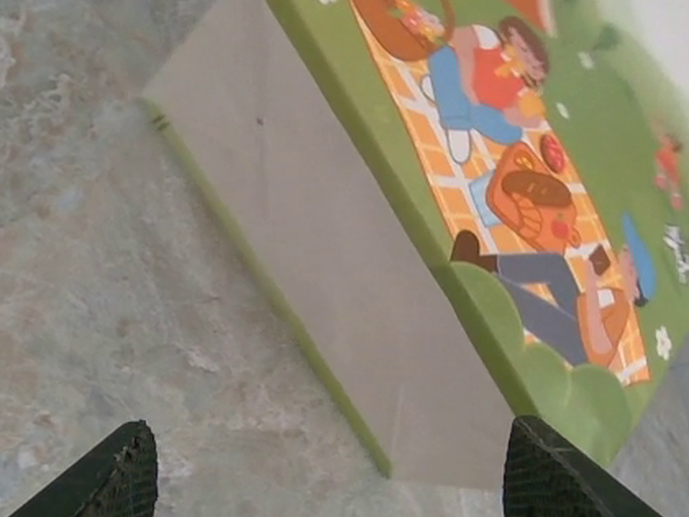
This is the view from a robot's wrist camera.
Camera-to-surface at (x=512, y=442) range in cm?
9.3
Camera-to-surface at (x=253, y=360) range in cm?
27.4
Camera-to-surface at (x=207, y=463) range in cm?
24.3
Camera-to-surface at (x=338, y=256) range in cm?
23.8
Camera-to-surface at (x=13, y=324) range in cm?
20.7
Camera-to-surface at (x=606, y=491) range in cm?
7.2
Please determine how far apart the surface at (x=606, y=491) and the surface at (x=207, y=463) are. I need it in cm.
19.6
